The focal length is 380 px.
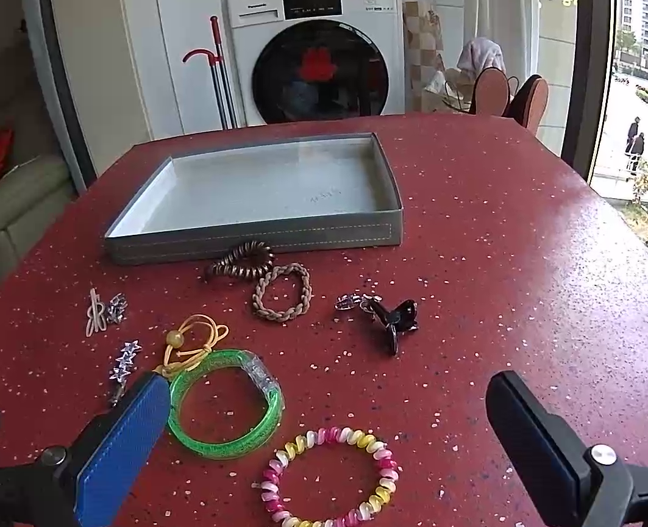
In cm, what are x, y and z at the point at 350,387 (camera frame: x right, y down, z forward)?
(1.6, 7.8, 22.6)

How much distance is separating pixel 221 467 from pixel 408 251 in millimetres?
233

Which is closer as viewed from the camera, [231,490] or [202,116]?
[231,490]

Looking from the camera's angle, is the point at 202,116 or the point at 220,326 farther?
the point at 202,116

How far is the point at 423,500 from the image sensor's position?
0.16 meters

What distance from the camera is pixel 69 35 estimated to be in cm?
81.0

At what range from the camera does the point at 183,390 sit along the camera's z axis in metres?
0.23

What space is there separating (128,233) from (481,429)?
38.2cm

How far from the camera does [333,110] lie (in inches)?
51.92

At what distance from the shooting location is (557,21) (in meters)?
1.00

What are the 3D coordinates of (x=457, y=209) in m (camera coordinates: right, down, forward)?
(0.141, -0.057, 0.378)

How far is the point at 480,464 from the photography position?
173 mm

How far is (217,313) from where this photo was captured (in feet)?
0.94

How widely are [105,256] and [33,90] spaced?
4.309 feet

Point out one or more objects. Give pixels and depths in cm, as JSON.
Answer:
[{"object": "red speckled table", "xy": [520, 279], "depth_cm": 28.6}]

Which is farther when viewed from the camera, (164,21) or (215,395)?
(164,21)

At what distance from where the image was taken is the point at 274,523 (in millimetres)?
160

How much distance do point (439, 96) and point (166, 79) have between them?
0.97 m
